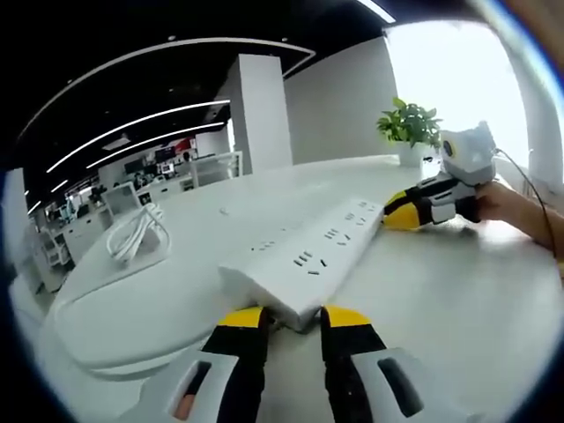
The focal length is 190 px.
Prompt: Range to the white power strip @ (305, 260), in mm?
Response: Approximately 131 mm.

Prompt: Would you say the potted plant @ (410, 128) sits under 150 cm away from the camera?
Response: yes

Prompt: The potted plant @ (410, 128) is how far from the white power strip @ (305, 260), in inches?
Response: Straight line: 34.9 in.

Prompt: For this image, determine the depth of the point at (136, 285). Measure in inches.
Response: Roughly 5.5 in from the viewpoint.

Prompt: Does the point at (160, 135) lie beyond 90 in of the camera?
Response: yes

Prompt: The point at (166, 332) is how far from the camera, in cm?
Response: Estimated at 9.8 cm.

